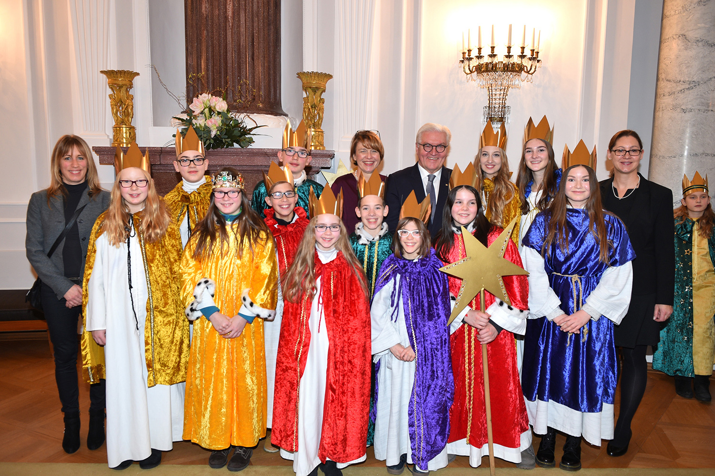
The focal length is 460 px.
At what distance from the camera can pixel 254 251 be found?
2.44 meters

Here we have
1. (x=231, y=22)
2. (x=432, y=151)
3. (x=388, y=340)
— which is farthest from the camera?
(x=231, y=22)

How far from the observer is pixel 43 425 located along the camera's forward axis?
10.0ft

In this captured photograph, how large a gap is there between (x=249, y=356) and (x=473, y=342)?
1200 millimetres

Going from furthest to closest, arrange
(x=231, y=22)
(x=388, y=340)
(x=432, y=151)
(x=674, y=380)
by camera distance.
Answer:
(x=231, y=22), (x=674, y=380), (x=432, y=151), (x=388, y=340)

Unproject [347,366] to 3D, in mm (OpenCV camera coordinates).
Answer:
(-50, 652, 2324)

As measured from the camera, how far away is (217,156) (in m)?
4.12

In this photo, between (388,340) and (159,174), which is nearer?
(388,340)

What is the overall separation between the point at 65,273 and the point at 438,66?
410cm

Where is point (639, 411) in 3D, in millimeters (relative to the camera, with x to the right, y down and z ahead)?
(2052, 1261, 3332)

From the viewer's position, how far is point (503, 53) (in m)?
4.92

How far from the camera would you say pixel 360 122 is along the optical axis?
193 inches

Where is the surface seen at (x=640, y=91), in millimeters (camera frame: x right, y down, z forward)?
(3198, -1657, 5176)

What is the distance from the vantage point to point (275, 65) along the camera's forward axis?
4938 millimetres

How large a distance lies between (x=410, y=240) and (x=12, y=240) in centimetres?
481

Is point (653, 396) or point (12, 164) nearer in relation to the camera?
point (653, 396)

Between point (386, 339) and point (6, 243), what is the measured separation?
4.77m

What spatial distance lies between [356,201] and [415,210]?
0.94 metres

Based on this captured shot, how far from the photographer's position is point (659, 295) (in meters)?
2.71

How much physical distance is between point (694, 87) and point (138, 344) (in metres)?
5.02

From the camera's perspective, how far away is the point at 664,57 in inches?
174

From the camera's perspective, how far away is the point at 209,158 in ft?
13.5

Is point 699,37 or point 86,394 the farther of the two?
point 699,37
